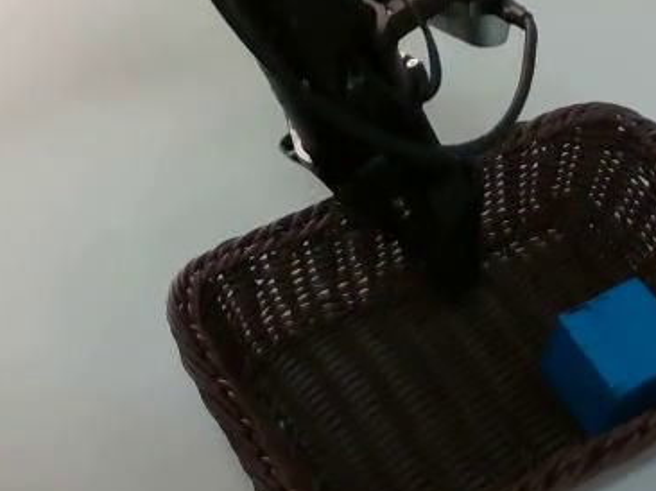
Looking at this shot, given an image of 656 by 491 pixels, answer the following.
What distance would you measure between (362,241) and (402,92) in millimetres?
110

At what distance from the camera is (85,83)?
2.348 feet

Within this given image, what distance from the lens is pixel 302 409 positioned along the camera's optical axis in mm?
554

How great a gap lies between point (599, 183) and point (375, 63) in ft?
0.684

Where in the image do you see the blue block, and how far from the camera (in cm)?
[619, 353], 51.5 cm

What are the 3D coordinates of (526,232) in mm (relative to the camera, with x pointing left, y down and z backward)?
(-115, -8, -632)

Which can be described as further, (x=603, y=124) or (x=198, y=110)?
(x=198, y=110)

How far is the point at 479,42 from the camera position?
0.516m

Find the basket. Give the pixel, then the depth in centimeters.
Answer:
(228,382), 49.5 centimeters

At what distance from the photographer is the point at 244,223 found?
2.115 ft

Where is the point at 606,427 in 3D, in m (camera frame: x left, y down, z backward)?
(-0.137, 0.089, -0.529)

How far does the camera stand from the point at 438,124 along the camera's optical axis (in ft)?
2.302

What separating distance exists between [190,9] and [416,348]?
318mm

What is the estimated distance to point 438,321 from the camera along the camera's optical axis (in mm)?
592

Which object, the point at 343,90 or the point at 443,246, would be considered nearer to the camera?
the point at 343,90

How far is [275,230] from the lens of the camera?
1.816ft

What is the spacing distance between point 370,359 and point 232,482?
97 millimetres

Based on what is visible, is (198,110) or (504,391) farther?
(198,110)

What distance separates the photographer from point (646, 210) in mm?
611
